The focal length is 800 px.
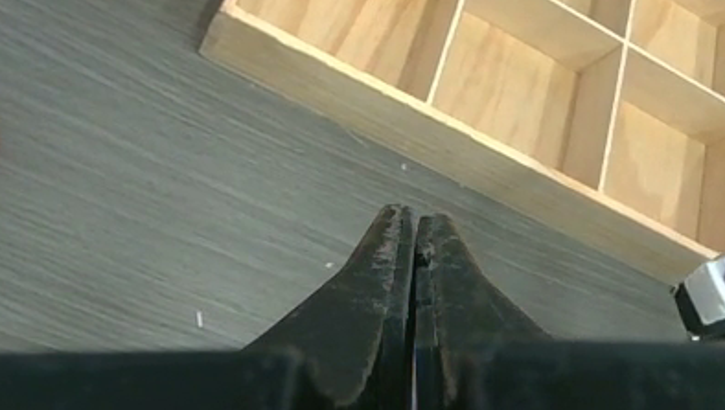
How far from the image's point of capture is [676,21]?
55.9 cm

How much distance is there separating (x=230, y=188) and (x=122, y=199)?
2.03 inches

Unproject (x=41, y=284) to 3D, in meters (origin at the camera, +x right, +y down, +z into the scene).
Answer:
(-0.138, 0.033, 0.359)

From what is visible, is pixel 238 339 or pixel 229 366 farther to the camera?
pixel 238 339

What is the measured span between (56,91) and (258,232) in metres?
0.117

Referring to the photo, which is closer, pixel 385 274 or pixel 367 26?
pixel 385 274

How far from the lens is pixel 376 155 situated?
0.438 m

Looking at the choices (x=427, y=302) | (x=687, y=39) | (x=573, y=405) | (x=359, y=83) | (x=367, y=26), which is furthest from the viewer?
(x=687, y=39)

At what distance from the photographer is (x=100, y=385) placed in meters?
0.035

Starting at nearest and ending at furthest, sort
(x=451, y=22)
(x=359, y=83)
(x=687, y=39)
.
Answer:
1. (x=359, y=83)
2. (x=451, y=22)
3. (x=687, y=39)

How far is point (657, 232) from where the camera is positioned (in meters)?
0.432

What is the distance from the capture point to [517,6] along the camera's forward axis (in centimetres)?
46.9

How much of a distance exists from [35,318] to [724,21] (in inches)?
19.50

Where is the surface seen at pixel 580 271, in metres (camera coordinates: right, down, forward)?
(0.129, 0.039, 0.466)

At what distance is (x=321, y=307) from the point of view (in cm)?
9.9

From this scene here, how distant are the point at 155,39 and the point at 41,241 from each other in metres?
0.116

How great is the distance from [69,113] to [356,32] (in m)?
0.160

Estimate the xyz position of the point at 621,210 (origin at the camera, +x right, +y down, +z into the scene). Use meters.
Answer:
(0.141, 0.003, 0.426)

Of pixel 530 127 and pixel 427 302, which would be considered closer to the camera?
pixel 427 302

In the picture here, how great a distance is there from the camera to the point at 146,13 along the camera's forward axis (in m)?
0.413

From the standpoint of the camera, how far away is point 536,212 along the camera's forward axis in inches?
18.01

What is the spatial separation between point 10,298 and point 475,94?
0.267 meters

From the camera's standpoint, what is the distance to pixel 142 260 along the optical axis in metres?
0.377
